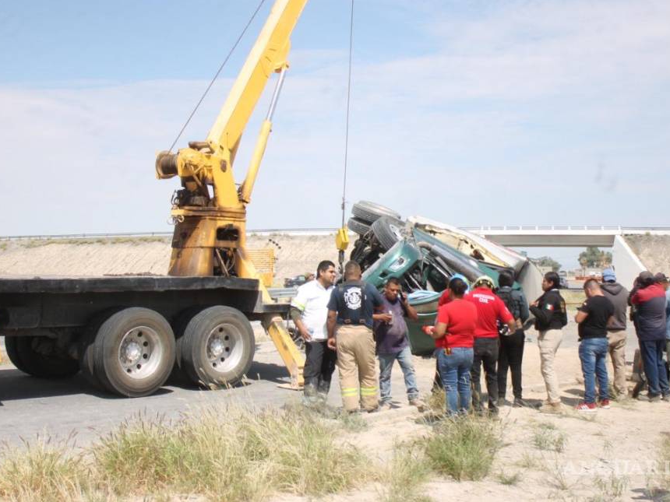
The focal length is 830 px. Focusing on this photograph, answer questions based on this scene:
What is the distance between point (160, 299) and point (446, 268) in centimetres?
695

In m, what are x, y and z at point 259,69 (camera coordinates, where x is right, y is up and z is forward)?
(-1.26, 3.04, 13.80)

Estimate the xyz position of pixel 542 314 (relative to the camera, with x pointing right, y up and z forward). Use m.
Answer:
(2.48, -0.77, 10.00)

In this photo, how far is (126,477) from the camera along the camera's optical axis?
237 inches

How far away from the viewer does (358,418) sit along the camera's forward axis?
8516 millimetres

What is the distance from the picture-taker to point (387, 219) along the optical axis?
18.2 m

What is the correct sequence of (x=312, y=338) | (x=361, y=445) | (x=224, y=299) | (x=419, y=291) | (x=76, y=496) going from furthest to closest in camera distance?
1. (x=419, y=291)
2. (x=224, y=299)
3. (x=312, y=338)
4. (x=361, y=445)
5. (x=76, y=496)

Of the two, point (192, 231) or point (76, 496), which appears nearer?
point (76, 496)

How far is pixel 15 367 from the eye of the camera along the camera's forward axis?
13.8m

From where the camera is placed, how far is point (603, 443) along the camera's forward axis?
828 cm

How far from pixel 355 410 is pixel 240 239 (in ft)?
15.4

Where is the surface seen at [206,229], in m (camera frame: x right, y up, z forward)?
(-1.94, 0.32, 12.48)

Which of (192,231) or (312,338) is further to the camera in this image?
(192,231)

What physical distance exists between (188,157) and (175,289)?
7.37ft

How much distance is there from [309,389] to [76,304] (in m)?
3.28

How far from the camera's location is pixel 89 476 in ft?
19.4

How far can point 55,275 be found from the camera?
11.1m

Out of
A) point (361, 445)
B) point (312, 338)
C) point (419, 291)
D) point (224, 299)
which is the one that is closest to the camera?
point (361, 445)

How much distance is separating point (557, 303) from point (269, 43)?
22.3 feet

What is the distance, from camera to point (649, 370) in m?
11.0

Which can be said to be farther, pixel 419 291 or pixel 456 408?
pixel 419 291

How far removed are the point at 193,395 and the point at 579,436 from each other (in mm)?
5050

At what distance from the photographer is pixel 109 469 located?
6107 mm
